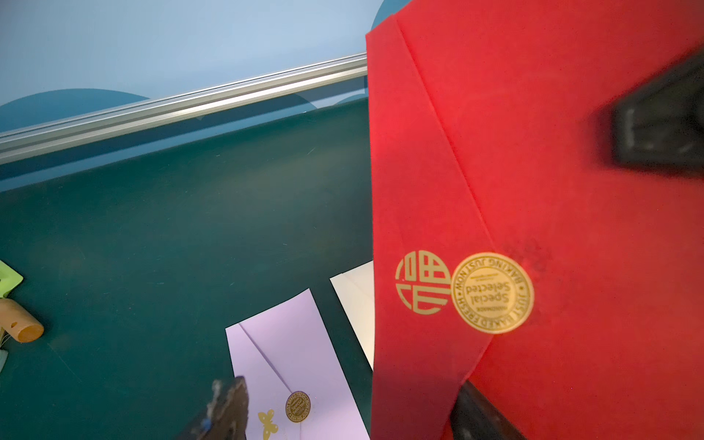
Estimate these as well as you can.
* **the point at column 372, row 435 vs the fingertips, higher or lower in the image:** lower
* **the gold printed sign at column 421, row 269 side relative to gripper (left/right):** right
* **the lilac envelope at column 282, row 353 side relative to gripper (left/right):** left
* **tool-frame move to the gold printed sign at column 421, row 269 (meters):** right 0.030, up 0.033, forward 0.021
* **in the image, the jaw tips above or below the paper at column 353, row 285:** below
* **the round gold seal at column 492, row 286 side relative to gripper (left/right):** right
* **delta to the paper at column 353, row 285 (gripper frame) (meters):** right 0.008, down 0.102, forward 0.194
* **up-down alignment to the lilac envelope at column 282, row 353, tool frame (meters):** down 0.143
